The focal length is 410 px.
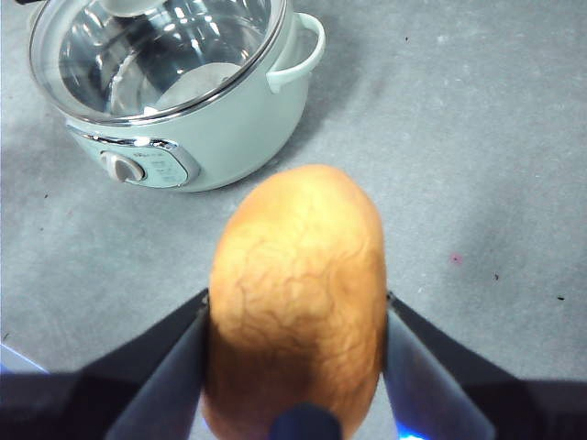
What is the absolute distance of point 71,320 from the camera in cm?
41.0

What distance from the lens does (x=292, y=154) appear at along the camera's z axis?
45.2cm

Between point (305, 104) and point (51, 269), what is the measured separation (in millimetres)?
327

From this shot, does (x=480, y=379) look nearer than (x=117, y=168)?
Yes

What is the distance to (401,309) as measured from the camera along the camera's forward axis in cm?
11.7

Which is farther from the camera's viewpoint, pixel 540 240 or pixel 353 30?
pixel 353 30

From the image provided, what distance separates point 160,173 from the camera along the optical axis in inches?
14.86

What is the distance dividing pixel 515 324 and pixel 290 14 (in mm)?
328

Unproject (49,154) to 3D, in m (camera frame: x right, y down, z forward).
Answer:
(-0.301, -0.077, 0.498)

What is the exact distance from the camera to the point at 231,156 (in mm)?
388

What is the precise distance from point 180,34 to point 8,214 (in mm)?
282

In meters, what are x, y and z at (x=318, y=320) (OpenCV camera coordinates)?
(0.004, 0.023, 0.095)

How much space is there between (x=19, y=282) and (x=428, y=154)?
0.447 metres

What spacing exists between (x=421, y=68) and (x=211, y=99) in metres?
0.264

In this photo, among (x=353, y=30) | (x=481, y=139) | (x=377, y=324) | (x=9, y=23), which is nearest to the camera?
(x=377, y=324)

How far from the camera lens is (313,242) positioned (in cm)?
9.9

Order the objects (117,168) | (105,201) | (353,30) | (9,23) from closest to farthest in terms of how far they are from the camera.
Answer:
(117,168)
(105,201)
(353,30)
(9,23)

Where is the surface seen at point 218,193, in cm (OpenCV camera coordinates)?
(-8.8, -2.7, 44.5)

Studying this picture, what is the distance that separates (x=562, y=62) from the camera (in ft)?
1.464

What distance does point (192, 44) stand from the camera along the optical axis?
1.552 feet

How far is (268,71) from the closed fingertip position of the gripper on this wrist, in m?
0.262

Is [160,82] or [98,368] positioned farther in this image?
[160,82]

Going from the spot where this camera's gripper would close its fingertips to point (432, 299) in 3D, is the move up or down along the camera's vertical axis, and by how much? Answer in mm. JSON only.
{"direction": "down", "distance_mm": 46}

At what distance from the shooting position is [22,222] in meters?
0.464

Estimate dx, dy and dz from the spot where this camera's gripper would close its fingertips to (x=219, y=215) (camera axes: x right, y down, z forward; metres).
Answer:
(-0.085, -0.029, 0.300)

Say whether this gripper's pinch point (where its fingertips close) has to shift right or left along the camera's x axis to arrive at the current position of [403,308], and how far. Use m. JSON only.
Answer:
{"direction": "right", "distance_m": 0.029}

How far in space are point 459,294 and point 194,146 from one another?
266 mm
